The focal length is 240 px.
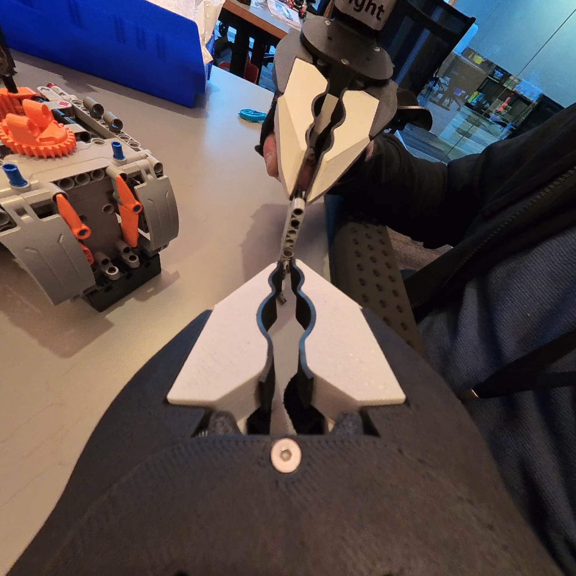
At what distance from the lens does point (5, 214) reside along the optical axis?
0.104 m

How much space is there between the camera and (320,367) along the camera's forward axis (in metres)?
0.072

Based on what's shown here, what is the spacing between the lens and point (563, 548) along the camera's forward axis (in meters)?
0.169

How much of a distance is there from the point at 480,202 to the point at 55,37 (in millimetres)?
574

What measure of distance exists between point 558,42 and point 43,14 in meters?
4.555

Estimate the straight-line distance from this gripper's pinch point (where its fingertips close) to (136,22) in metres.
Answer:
0.389

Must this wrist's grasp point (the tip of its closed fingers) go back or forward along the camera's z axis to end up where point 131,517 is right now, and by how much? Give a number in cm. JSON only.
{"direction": "back", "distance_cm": 11.0}

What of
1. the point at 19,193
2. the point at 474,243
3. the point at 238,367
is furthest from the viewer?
the point at 474,243

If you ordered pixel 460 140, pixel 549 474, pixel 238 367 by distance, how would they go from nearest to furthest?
pixel 238 367 → pixel 549 474 → pixel 460 140

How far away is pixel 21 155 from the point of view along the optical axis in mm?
119

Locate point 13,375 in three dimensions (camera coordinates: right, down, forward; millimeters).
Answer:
(-167, 53, 147)

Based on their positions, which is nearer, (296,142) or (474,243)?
(296,142)

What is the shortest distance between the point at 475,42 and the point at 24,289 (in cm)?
467.8

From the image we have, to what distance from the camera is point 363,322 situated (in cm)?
8.9

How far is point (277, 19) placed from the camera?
1.257 meters

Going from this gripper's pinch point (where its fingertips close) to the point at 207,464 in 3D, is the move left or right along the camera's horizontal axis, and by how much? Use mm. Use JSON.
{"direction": "left", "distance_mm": 16}

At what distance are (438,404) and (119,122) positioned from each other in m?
0.214

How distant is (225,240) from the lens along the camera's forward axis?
26.3 cm

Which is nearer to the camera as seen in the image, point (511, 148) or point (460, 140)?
point (511, 148)

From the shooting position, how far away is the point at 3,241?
0.344 feet

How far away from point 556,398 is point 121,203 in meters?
0.335

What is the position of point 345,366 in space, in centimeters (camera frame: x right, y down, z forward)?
(1.7, 2.3, 7.2)

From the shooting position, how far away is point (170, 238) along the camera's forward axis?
0.190 meters

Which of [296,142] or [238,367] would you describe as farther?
[296,142]

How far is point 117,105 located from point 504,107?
16.174 ft

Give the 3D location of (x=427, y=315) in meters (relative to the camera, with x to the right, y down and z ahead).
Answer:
(0.179, 0.035, 0.310)

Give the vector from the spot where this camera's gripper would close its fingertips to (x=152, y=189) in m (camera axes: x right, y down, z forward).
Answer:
(-0.087, -0.047, 0.002)
